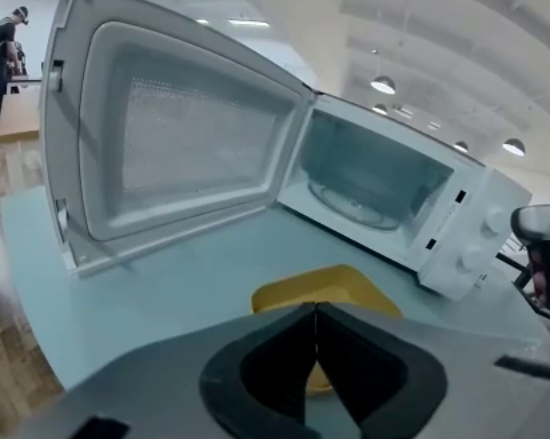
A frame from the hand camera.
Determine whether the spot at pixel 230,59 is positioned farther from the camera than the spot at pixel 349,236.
No.
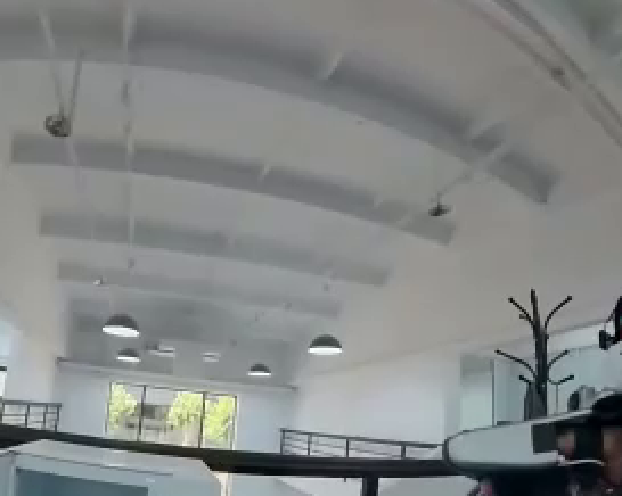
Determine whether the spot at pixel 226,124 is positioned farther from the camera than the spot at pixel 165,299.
No.
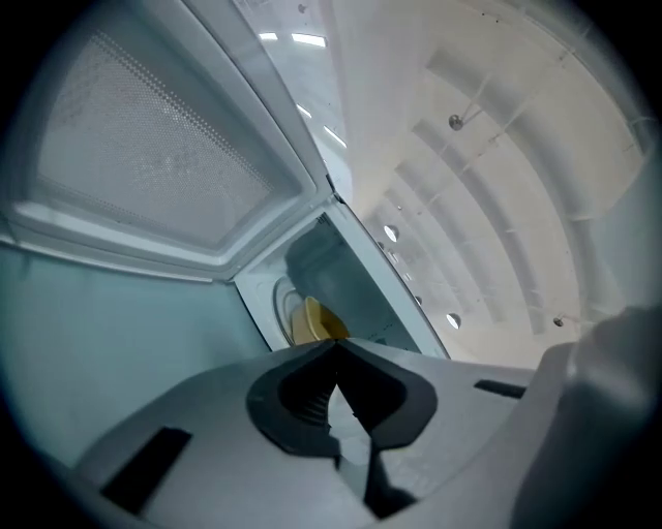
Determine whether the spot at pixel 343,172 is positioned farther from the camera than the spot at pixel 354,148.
Yes.
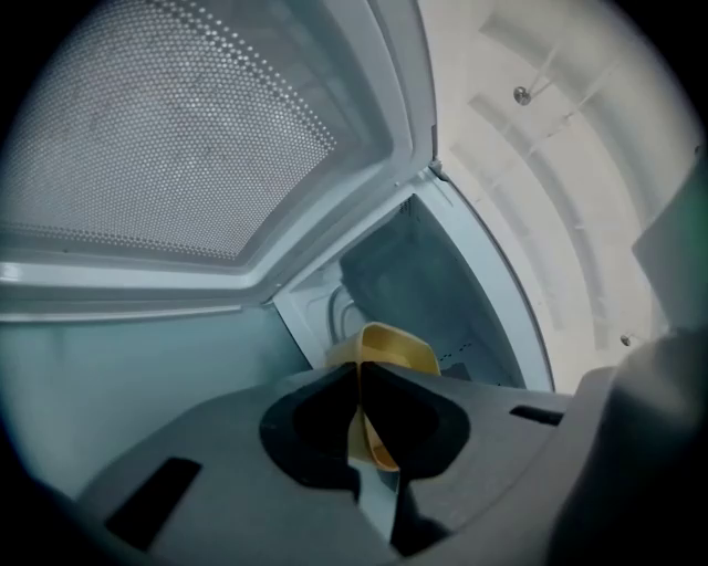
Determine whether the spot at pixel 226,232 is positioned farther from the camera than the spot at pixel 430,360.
No.
